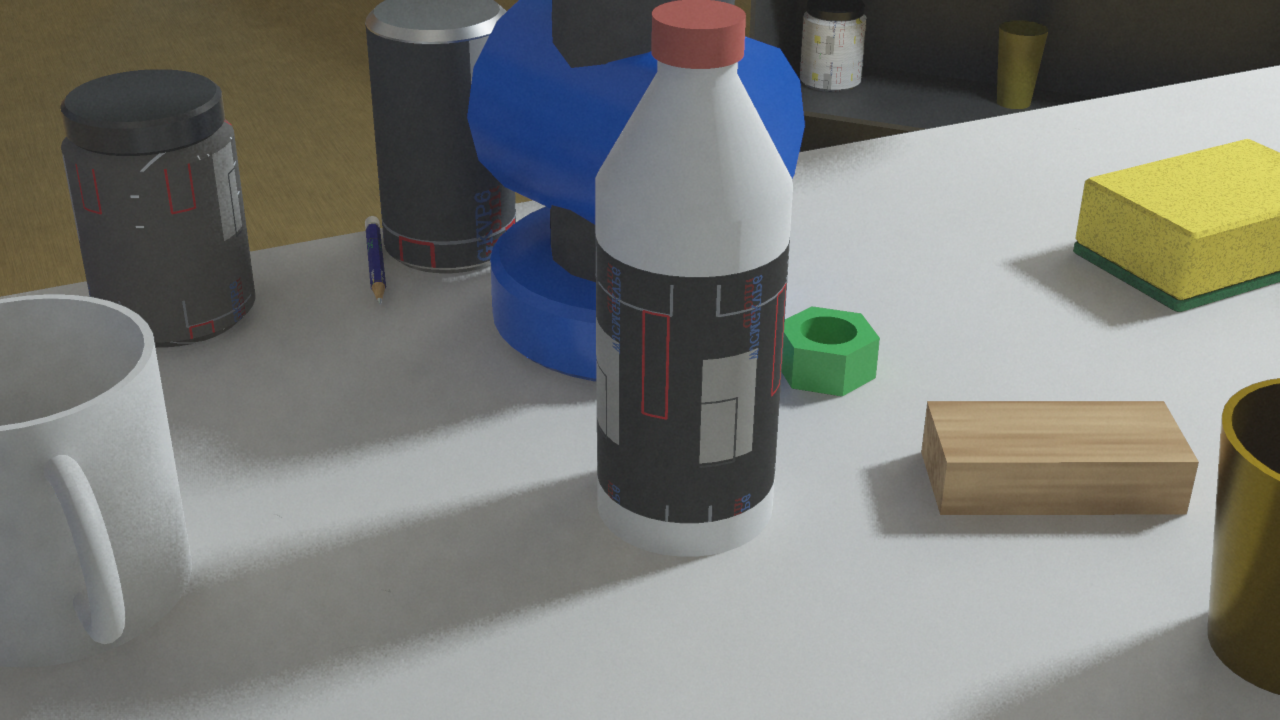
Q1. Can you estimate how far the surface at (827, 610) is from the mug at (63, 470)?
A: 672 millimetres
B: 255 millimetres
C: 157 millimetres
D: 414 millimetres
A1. B

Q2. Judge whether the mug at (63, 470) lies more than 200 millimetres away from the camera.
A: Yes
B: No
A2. A

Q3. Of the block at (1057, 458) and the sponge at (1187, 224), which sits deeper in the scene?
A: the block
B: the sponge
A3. B

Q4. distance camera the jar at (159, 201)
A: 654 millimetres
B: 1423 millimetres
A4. A

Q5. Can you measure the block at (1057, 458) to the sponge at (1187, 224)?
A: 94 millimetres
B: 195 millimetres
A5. B

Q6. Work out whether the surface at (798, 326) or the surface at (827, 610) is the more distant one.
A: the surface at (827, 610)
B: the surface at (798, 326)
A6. B

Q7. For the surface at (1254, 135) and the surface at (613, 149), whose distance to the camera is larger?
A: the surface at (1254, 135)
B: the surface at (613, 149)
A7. A

